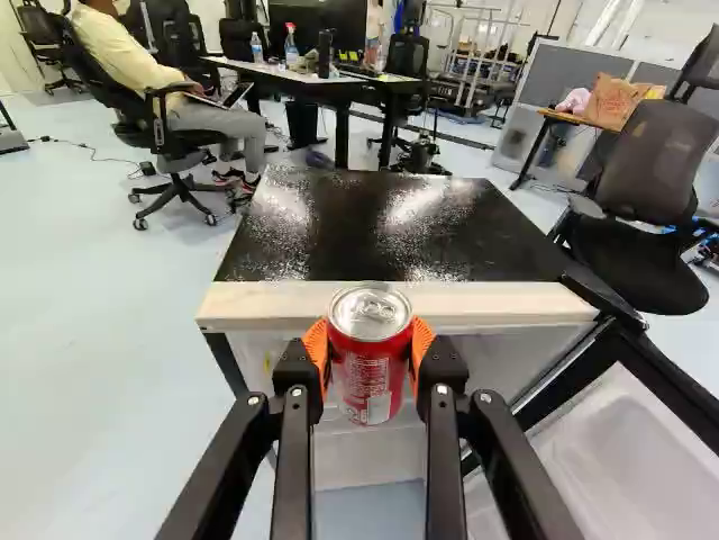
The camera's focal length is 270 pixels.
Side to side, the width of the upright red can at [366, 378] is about 46 mm.
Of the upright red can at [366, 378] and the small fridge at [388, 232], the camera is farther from the small fridge.
